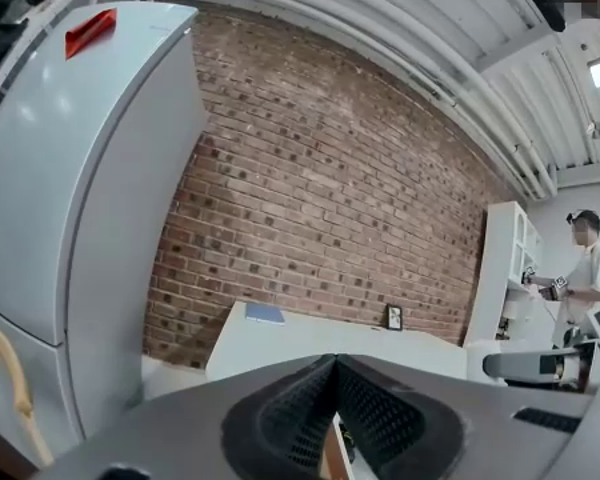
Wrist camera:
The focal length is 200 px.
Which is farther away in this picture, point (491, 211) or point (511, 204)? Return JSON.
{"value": "point (491, 211)"}
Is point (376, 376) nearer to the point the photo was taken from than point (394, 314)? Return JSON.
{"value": true}
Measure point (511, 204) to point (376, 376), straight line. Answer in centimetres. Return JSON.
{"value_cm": 198.1}
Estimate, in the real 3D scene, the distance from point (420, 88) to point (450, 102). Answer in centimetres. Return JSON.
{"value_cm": 25.9}
